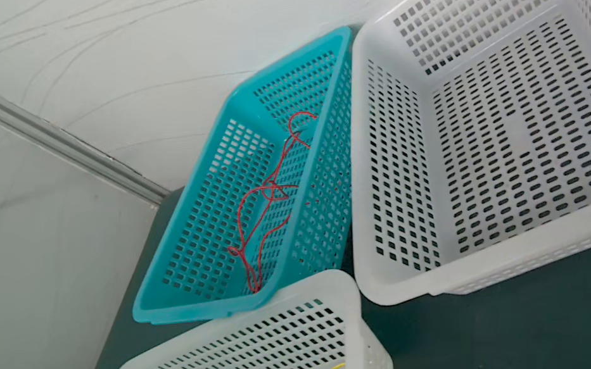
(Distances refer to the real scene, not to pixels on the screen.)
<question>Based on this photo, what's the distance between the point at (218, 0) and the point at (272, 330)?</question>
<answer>15.7 inches</answer>
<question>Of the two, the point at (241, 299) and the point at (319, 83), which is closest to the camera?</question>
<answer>the point at (241, 299)</answer>
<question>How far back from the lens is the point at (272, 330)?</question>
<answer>16.0 inches</answer>
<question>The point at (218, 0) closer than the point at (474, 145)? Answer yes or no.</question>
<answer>no</answer>
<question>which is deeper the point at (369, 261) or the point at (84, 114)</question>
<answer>the point at (84, 114)</answer>
